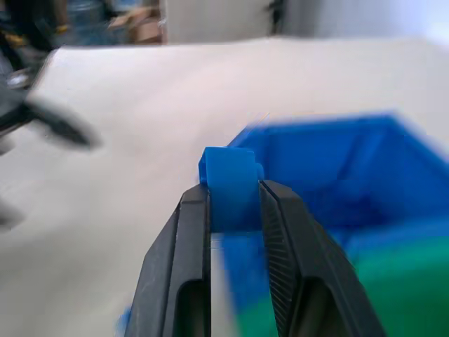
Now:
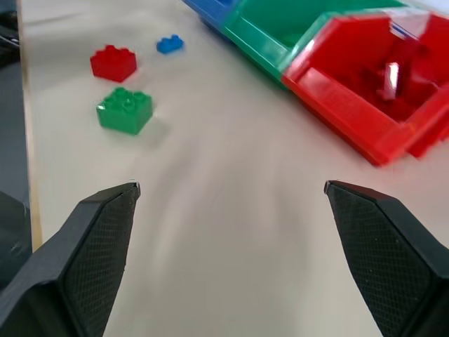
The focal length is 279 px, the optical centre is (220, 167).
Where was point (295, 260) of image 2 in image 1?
out of view
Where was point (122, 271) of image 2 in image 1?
on the gripper
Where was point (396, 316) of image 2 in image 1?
on the gripper
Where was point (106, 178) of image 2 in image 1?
out of view
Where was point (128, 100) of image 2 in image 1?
out of view
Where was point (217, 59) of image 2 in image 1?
out of view
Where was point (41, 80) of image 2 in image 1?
out of view
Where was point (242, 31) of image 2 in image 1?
out of view
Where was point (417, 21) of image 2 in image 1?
out of view
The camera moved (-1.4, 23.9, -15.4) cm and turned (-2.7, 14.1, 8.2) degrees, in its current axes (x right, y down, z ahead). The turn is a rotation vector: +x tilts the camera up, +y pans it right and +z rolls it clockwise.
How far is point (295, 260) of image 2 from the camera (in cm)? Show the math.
Same point in image 1: out of view, so can't triangulate
Depth by eye ≈ 15.5 cm
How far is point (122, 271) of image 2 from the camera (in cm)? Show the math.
Same point in image 1: it moves with the camera, so can't triangulate
Depth by eye ≈ 8.4 cm
